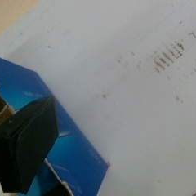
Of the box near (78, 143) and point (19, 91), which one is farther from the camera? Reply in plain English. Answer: The box near (78, 143) sits farther back.
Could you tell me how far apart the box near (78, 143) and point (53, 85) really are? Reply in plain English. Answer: The distance is about 13.6 centimetres.
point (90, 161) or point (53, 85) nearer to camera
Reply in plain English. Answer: Point (90, 161) is closest.
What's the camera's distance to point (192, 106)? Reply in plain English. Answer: Around 32.5 centimetres.
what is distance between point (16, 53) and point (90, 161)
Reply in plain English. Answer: Approximately 27.3 centimetres.
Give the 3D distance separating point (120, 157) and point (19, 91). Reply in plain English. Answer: approx 21.6 centimetres
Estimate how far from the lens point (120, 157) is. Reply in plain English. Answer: Depth: 34.6 centimetres.
